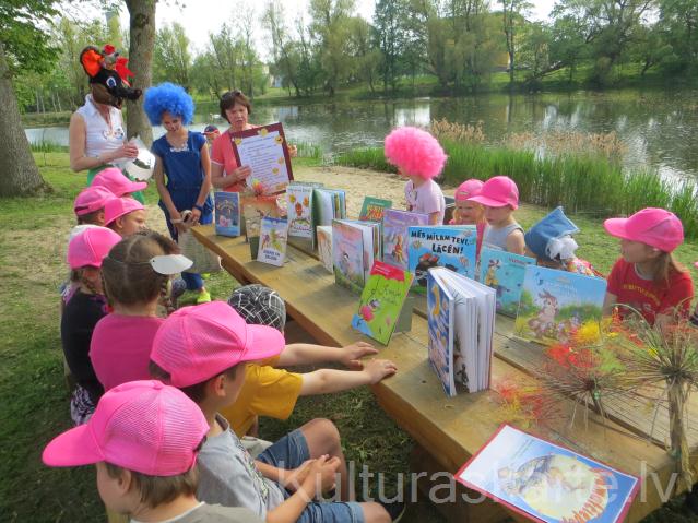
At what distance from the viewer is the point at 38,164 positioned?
12125 mm

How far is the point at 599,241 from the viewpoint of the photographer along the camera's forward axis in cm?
540

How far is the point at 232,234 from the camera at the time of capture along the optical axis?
3.38 m

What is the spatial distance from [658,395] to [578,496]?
1.56 ft

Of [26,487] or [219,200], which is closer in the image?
[26,487]

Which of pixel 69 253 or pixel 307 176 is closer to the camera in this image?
pixel 69 253

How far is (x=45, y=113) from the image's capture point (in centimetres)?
4291

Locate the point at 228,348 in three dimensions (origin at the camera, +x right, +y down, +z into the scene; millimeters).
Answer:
(-350, 254, 1337)

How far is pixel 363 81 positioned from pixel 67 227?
4114 centimetres

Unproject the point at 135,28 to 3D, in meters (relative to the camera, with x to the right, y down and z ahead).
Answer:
(-4.09, -4.47, 8.82)

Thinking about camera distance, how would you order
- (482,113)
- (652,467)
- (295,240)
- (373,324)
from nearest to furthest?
(652,467), (373,324), (295,240), (482,113)

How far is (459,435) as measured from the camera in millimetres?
1289

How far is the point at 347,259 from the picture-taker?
7.32 ft

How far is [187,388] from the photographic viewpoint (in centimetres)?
132

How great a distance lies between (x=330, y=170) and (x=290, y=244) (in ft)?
27.3

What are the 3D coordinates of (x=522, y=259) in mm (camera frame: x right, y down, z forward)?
(699, -9, 1848)

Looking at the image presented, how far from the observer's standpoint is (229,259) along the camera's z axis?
298 cm

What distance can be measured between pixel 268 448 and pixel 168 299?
1227mm

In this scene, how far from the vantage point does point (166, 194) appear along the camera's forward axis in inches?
152

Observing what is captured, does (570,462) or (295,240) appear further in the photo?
(295,240)

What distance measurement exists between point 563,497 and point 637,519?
0.65 feet

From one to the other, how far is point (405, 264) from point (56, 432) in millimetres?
2238

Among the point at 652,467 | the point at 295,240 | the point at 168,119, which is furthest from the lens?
the point at 168,119
